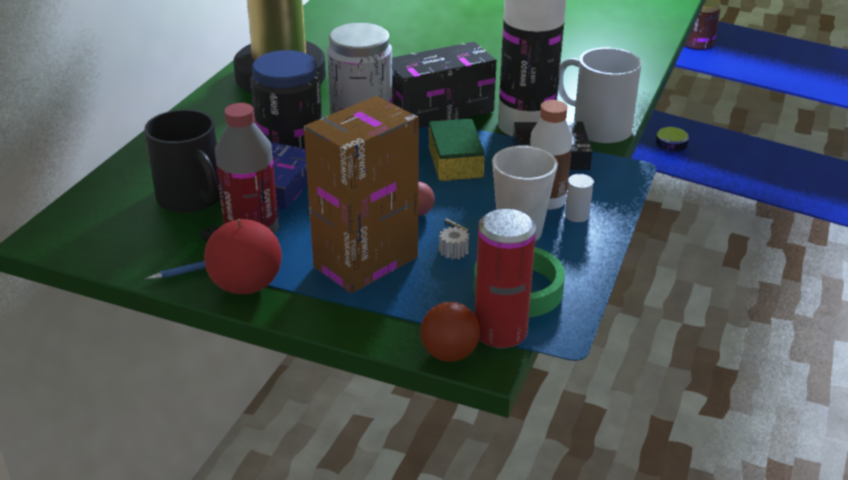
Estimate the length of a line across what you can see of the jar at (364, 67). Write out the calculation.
Actual size ≈ 8.0 cm
Opposite edges: (328, 69), (391, 66)
Size in pixels = sqrt((391 - 328)^2 + (69 - 66)^2) = 63 px
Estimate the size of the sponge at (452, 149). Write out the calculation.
Actual size ≈ 6.3 cm
Opposite edges: (430, 151), (482, 147)
Size in pixels = sqrt((482 - 430)^2 + (151 - 147)^2) = 52 px
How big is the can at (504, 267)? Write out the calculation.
Actual size ≈ 13.8 cm
Opposite edges: (501, 347), (507, 209)
Size in pixels = sqrt((507 - 501)^2 + (347 - 209)^2) = 138 px
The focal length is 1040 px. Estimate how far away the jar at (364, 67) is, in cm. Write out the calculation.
Depth = focal length * actual size / size in pixels = 1040 * 8.0 / 63 = 132.1 cm
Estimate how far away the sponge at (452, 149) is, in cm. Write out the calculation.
Depth = focal length * actual size / size in pixels = 1040 * 6.3 / 52 = 126.0 cm
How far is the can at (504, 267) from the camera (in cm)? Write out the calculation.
Depth = focal length * actual size / size in pixels = 1040 * 13.8 / 138 = 104.0 cm
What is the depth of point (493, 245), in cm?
95.0
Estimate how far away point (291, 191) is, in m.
1.222
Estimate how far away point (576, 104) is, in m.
1.360
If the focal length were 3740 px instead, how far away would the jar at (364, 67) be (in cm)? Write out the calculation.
Depth = focal length * actual size / size in pixels = 3740 * 8.0 / 63 = 474.9 cm
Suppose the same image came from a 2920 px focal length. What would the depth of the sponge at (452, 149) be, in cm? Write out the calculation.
Depth = focal length * actual size / size in pixels = 2920 * 6.3 / 52 = 353.8 cm
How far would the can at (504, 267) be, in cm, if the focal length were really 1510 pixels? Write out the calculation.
Depth = focal length * actual size / size in pixels = 1510 * 13.8 / 138 = 151.0 cm
